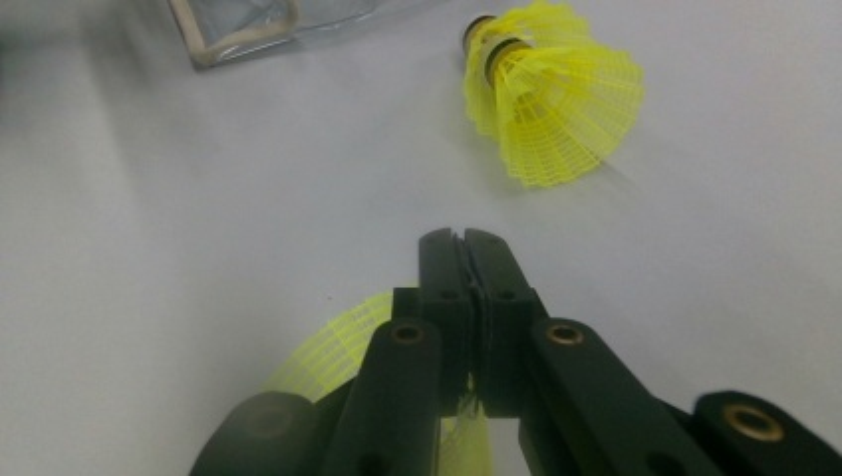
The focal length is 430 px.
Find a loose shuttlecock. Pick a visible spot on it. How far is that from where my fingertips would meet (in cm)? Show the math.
Where the fingertips would meet: at (454, 262), depth: about 11.2 cm
Loose shuttlecock: at (555, 98), depth: about 21.2 cm
Forward = object depth - fingertip depth = 21.2 - 11.2 = 10.0 cm
Right of the fingertips: about 5.7 cm
Down from the fingertips: about -7.5 cm
Straight-line distance = sqrt(forward^2 + right^2 + down^2) = sqrt(10.0^2 + 5.7^2 + (-7.5)^2) = 13.7 cm
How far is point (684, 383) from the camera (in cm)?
15.2
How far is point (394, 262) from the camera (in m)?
0.18
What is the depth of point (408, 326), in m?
0.07
